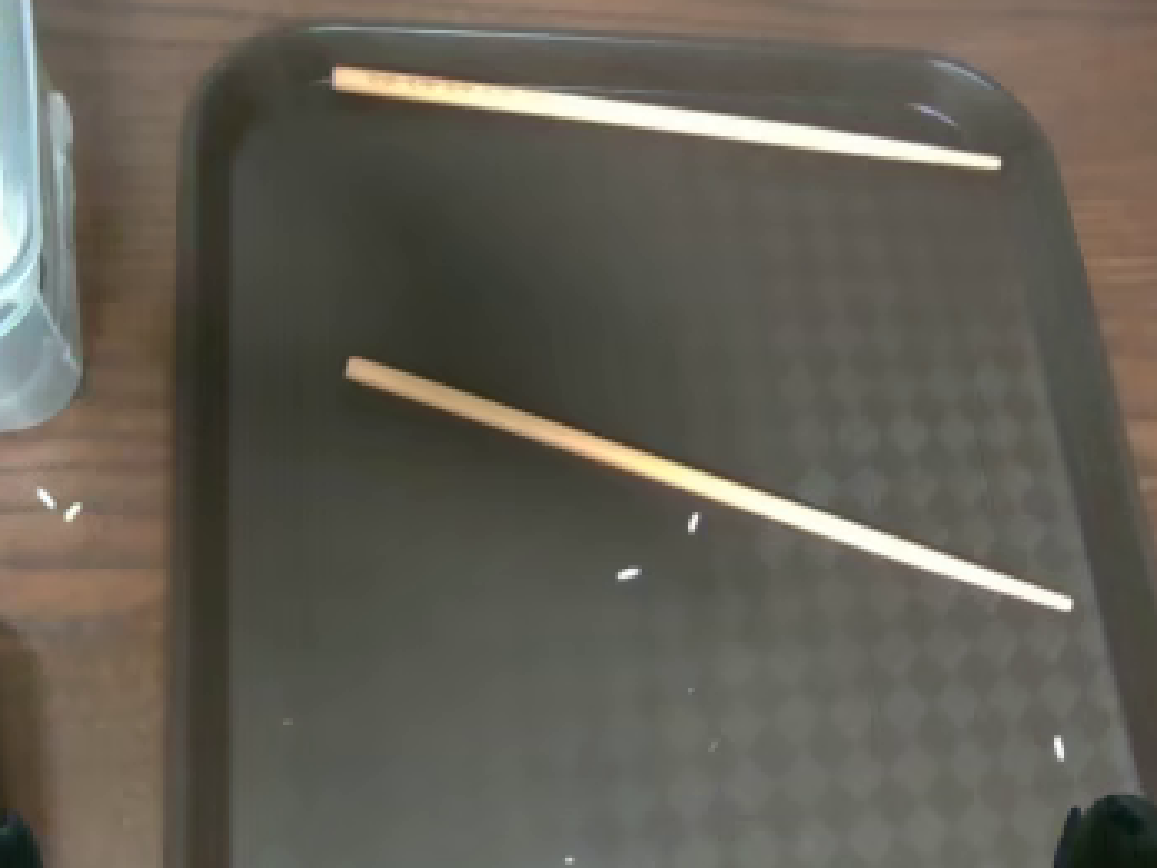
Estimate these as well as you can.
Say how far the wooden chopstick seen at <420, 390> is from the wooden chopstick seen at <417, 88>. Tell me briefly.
roughly 11.0 centimeters

